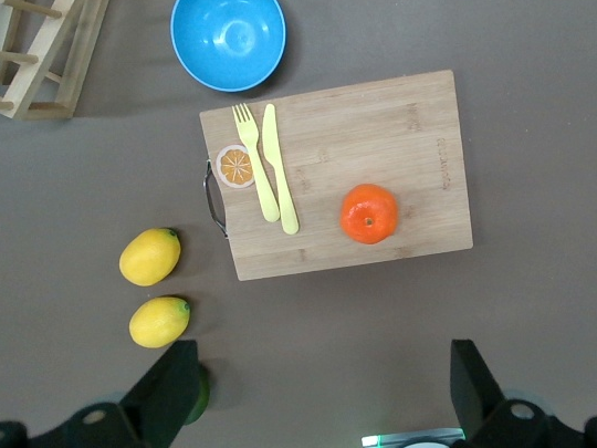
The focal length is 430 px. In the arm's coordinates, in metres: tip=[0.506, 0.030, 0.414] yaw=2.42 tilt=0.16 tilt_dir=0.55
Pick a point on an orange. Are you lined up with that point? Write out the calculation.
Orange: at (369, 209)
Where the gripper would land: (359, 161)
Error right in the picture ≈ 0.013 m
Error up in the picture ≈ -0.047 m
Picture right, in the arm's axes = (cos(yaw), sin(yaw)) = (cos(2.42), sin(2.42)) = (-0.751, 0.661)
Picture up, in the arm's axes = (-sin(yaw), cos(yaw)) = (-0.661, -0.751)
Move = error right × picture right + error up × picture up = 0.013 × (-0.751, 0.661) + (-0.047) × (-0.661, -0.751) = (0.021, 0.044) m
New position = tip + move = (0.506, 0.030) + (0.021, 0.044) = (0.527, 0.074) m
Length of the move = √(0.021² + 0.044²) = 0.049 m
Lined up (within 0.02 m)? 0.049 ≥ 0.02, so no
